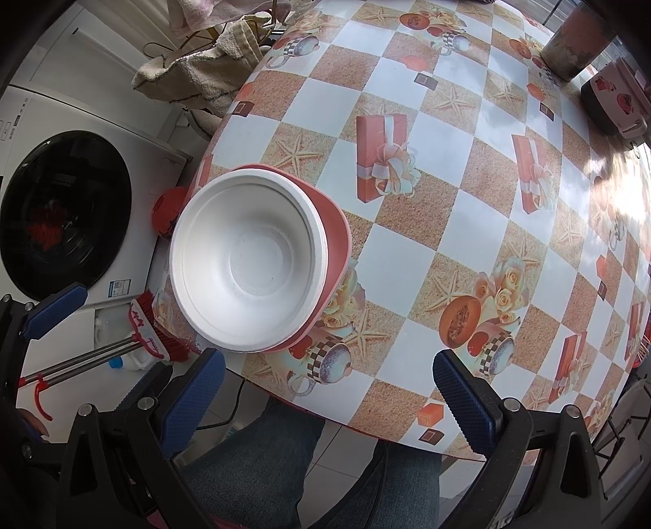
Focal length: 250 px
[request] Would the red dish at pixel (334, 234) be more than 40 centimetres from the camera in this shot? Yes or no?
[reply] No
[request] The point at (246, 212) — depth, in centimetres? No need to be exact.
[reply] 19 centimetres
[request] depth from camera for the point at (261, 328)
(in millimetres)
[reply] 176 millimetres
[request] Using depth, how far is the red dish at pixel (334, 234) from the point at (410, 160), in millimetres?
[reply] 108 millimetres
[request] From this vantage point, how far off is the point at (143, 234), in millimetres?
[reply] 706 millimetres
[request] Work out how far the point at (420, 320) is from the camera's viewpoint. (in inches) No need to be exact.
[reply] 8 inches
